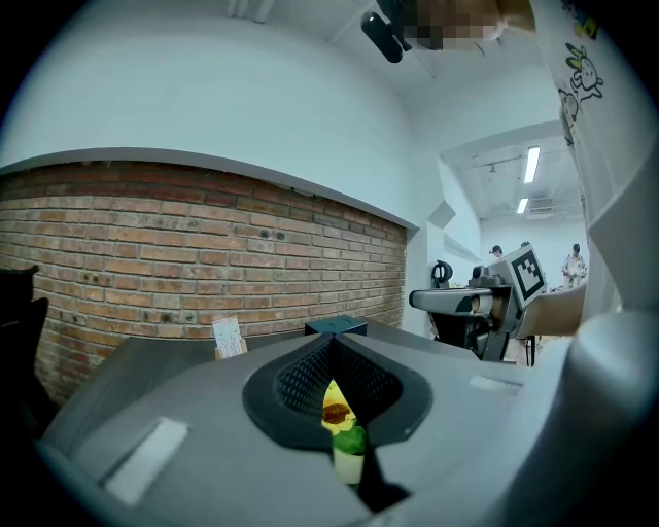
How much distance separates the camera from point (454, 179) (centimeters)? 229.0
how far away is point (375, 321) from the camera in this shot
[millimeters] 850
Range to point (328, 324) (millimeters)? 632
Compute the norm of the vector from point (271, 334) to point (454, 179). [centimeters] 359.8
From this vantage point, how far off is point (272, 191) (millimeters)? 630
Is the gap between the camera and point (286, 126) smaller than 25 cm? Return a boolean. False
